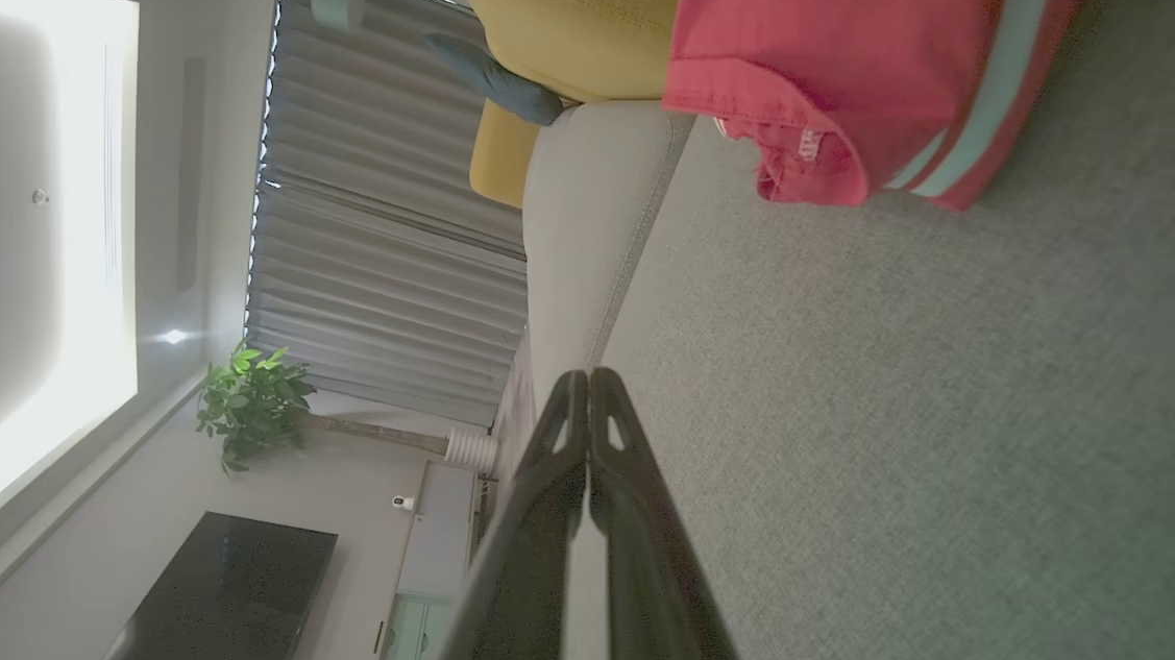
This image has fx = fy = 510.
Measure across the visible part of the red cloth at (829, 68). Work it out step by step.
True size: about 12.3 cm
Endpoints: (668, 68), (1047, 68)
Size in pixels = 1047 - 668 = 379 px
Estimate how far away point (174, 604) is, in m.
2.30
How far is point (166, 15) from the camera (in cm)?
260.1
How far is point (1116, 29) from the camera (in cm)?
12.1
